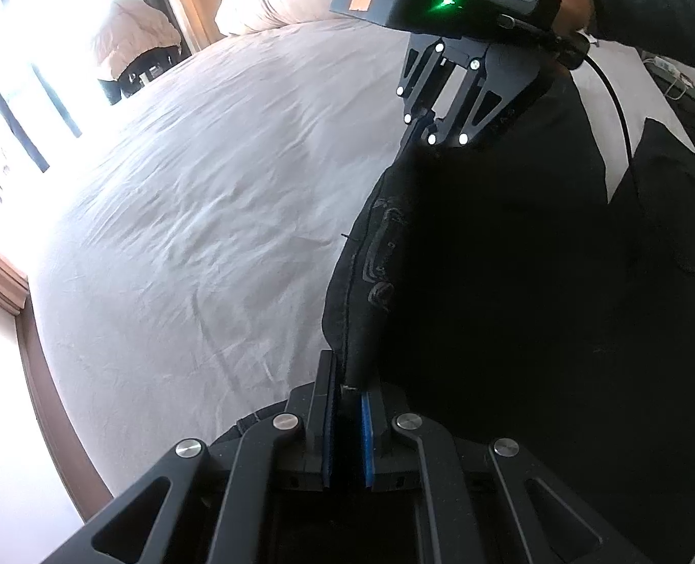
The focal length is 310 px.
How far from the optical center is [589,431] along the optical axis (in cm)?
15.4

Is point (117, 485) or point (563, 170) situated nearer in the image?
point (117, 485)

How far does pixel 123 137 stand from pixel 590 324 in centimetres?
96.5

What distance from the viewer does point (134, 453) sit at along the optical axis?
0.196 m

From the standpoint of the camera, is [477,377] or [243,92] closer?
[477,377]

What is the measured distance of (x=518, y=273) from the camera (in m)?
0.217

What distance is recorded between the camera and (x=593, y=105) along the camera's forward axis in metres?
0.355

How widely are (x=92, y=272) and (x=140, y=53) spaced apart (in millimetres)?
1683

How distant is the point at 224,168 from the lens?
0.376 m

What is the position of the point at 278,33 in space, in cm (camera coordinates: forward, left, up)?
(84.8, 24.6, 88.5)

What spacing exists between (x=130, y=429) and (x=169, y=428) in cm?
5.0

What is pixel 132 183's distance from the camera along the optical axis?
429mm

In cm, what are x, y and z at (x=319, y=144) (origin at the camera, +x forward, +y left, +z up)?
(36.4, 3.4, 17.0)

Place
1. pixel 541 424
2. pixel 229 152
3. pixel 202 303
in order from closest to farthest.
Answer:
pixel 541 424 → pixel 202 303 → pixel 229 152

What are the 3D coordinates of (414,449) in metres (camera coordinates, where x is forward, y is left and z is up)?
(0.076, -0.018, -0.046)

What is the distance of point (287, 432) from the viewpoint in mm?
77

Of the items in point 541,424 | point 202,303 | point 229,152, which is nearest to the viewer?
point 541,424

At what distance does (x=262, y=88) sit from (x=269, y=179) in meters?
0.320

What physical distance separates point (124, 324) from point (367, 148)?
333mm

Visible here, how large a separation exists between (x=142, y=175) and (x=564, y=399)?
0.624 m

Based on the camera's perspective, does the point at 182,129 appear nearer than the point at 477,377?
No

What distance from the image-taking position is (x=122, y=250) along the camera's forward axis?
338 mm

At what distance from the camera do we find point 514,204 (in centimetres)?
24.5
